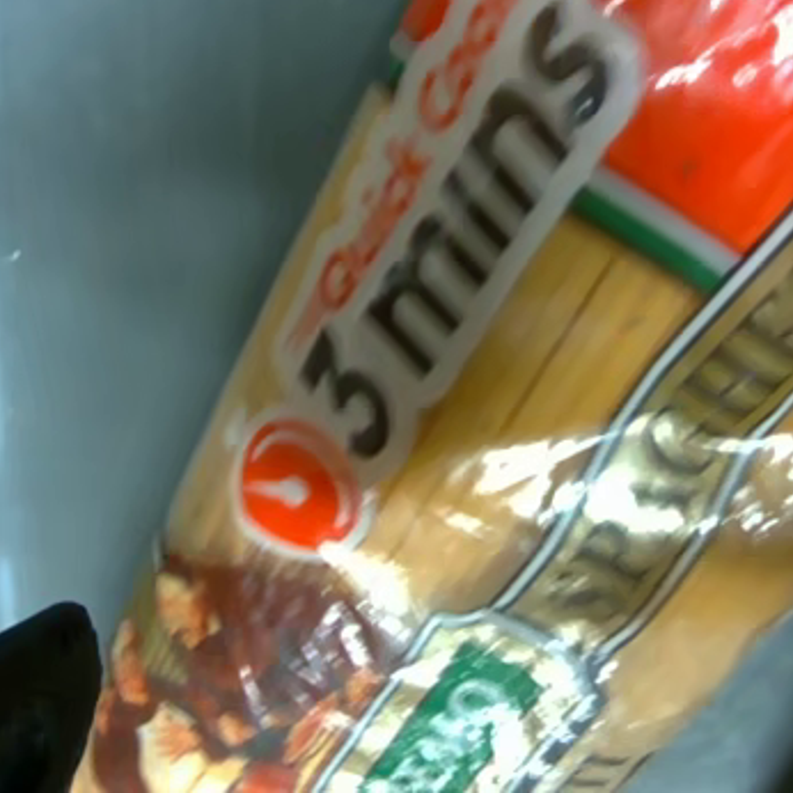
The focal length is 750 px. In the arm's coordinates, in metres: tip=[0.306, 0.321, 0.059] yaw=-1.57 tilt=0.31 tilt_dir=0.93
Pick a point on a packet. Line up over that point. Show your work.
Packet: pixel (741, 209)
Spot straight below the gripper: (458, 644)
Offset right in the image ~ 0.028 m
Offset up in the image ~ 0.055 m
Image right, in the arm's axes = (cos(yaw), sin(yaw)) = (cos(-1.57), sin(-1.57)) = (0.001, -1.000)
Image up, in the arm's axes = (-sin(yaw), cos(yaw)) = (1.000, 0.001)
Move = offset right * image right + offset up * image up = 0.028 * (0.001, -1.000) + 0.055 * (1.000, 0.001) = (0.055, -0.028) m
Goal = tip + move = (0.306, 0.321) + (0.055, -0.028) = (0.361, 0.293) m
Distance to move = sqrt(0.055**2 + (-0.028)**2) = 0.062 m
Lined up before the move (within 0.02 m)? 0.062 >= 0.02, so no
